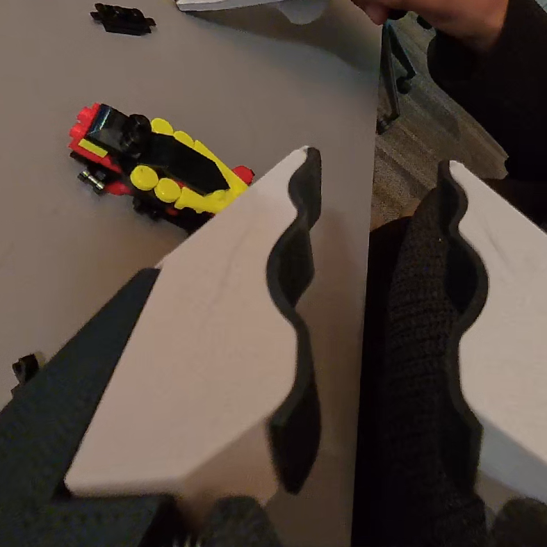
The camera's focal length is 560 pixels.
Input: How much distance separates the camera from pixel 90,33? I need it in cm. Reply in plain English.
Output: Pixel 90,33 appears at a camera distance of 22.7 cm.
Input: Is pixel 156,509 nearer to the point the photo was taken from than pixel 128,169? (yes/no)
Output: yes
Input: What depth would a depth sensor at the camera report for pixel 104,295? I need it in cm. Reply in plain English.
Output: Pixel 104,295 has a depth from the camera of 18.3 cm.
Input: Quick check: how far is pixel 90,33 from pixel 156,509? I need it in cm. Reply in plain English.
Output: Pixel 90,33 and pixel 156,509 sit about 20.7 cm from each other.
